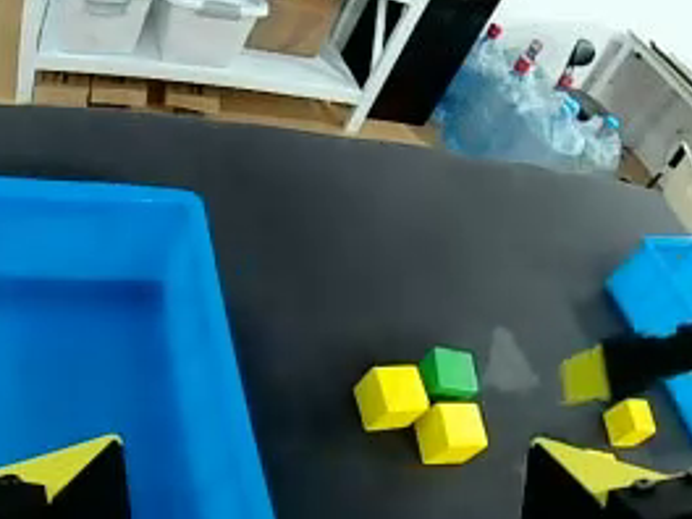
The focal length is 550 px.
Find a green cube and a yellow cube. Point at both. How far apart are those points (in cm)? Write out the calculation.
Green cube: pixel (446, 370), depth ≈ 34.2 cm
Yellow cube: pixel (389, 391), depth ≈ 31.4 cm
Difference in the image plane ≈ 4.1 cm
Depth difference = 34.2 - 31.4 = 2.8 cm
Distance = sqrt(difference in the image plane^2 + depth difference^2) = sqrt(4.1^2 + 2.8^2) = 5.0 cm
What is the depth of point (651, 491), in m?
0.069
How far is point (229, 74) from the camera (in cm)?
156.4
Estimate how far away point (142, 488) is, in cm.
24.6
